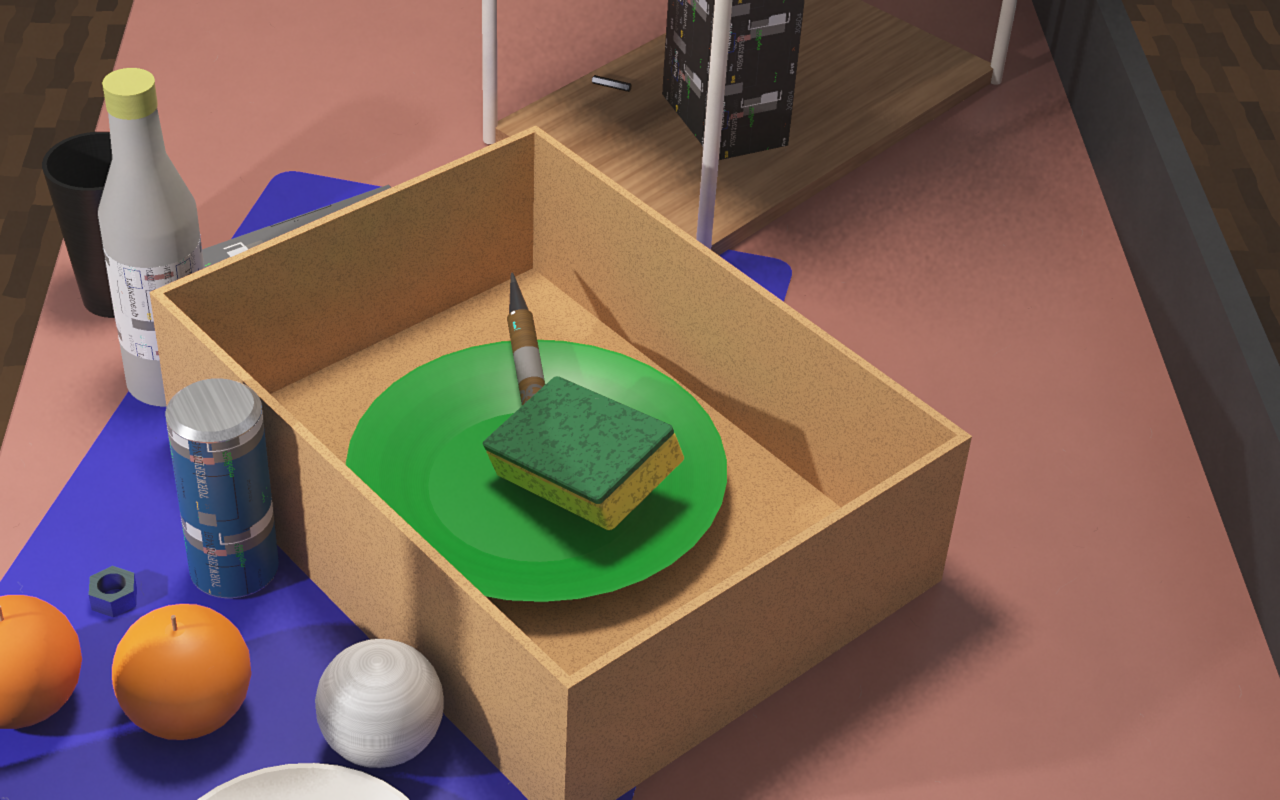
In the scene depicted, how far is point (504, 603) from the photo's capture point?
1.18 metres

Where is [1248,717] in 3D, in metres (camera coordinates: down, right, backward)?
(0.184, 0.352, -1.149)

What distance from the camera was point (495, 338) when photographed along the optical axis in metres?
1.37

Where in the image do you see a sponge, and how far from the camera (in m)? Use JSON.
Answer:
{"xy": [584, 451], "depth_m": 1.202}

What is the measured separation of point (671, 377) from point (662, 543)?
17.4cm

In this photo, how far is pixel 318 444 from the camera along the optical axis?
43.64 inches

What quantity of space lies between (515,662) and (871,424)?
0.30m

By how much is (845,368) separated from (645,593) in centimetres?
18.1

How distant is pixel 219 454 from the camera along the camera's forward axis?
1.10 meters

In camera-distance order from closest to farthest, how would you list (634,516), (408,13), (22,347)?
(634,516), (408,13), (22,347)

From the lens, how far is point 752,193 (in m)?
1.49

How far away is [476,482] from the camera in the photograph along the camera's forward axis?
1.25 m

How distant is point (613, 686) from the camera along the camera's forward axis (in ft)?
3.33

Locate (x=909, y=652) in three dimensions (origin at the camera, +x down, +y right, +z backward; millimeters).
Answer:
(150, 160, -1174)

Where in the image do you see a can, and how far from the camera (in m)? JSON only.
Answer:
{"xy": [223, 487], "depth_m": 1.115}

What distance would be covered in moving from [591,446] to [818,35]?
0.60 m

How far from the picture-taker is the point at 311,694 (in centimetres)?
112.8

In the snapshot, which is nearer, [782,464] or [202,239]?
[782,464]

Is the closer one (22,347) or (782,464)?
(782,464)
